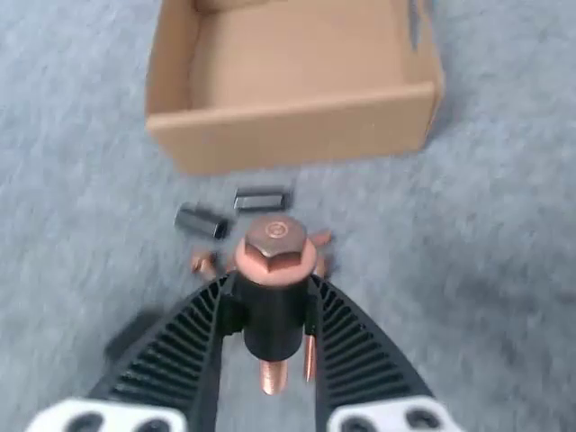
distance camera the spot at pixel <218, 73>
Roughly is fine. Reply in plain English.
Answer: It's roughly 0.36 meters from the lens.
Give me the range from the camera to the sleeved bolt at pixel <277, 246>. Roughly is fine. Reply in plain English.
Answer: I'd estimate 0.11 meters.
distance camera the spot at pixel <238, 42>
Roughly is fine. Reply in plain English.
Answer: Roughly 0.37 meters.
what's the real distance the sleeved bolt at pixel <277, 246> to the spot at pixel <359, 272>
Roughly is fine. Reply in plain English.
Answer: It comes to 0.18 meters.
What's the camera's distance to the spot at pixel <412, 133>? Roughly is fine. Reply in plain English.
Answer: That's 0.28 meters.
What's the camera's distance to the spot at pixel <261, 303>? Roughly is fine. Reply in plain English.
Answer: Looks like 0.11 meters.
